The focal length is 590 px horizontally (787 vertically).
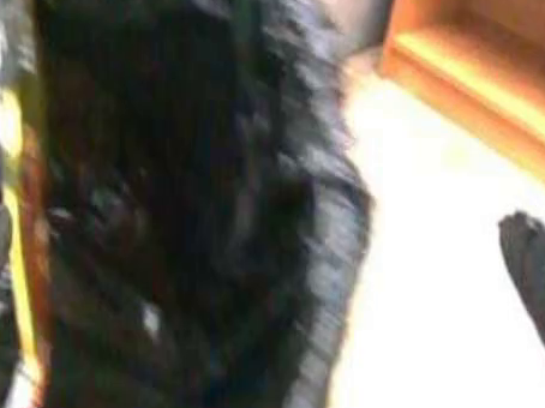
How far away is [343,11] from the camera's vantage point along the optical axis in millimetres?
1148

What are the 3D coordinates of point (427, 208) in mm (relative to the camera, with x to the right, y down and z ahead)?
(238, 6, 941)

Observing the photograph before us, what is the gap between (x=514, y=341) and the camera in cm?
77.6

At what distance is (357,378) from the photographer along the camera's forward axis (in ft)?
2.23

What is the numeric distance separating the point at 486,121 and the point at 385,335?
49.8cm

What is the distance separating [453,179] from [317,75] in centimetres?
84.8

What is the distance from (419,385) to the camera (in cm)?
69.3

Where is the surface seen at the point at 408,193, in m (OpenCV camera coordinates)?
(0.212, -0.011, 0.956)

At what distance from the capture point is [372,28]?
1255mm

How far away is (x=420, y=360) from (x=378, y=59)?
66.3 centimetres

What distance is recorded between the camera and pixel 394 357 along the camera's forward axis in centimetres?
71.6

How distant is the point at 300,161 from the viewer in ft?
0.69

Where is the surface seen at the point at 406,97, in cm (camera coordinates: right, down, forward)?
(25.7, -15.4, 118.2)

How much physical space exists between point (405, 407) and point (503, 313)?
0.22 metres

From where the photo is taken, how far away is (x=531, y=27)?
1.30 m

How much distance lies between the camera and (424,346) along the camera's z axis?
2.426ft
